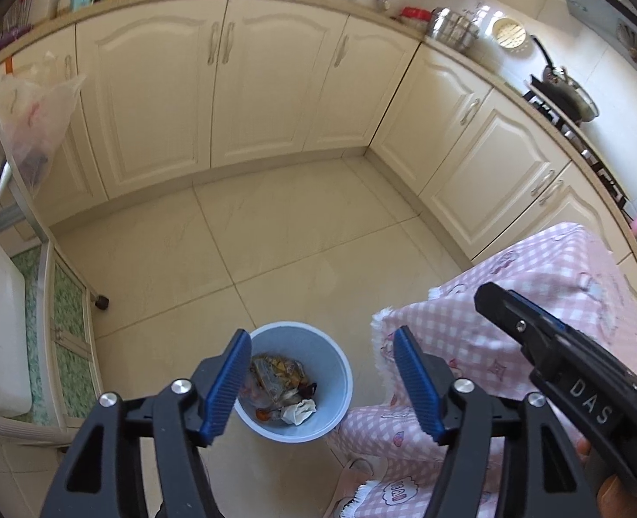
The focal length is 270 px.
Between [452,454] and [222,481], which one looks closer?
[452,454]

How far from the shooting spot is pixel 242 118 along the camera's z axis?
2.808 ft

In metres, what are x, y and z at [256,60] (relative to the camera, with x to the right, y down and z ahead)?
(-0.201, -0.641, 0.675)

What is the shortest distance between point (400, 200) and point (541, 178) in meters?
0.74

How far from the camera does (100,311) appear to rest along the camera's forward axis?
63.7cm

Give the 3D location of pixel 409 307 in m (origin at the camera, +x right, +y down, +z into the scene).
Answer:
(0.149, 0.079, 0.415)

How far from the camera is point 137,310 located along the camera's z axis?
0.69 metres

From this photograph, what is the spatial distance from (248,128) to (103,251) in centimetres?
70.9

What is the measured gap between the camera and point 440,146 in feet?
3.42

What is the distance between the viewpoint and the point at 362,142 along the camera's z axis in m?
1.35

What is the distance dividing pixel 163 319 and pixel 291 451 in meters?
0.54

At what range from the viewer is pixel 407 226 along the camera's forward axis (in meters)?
1.24

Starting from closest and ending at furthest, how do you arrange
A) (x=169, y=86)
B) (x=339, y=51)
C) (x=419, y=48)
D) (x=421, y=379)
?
1. (x=421, y=379)
2. (x=169, y=86)
3. (x=339, y=51)
4. (x=419, y=48)

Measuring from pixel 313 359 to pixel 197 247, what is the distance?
21.95 inches

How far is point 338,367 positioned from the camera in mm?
541

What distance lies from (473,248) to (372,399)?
798mm

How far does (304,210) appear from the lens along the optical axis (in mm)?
1098

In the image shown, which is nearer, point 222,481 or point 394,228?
point 222,481

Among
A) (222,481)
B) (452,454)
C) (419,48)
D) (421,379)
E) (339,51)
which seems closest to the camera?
(452,454)

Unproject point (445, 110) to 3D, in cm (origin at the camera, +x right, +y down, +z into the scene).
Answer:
(55.0, -65.1, 94.4)

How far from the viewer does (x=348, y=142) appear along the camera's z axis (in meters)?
1.28

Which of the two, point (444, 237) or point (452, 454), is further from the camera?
point (444, 237)

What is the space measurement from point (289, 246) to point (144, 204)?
61.4 cm
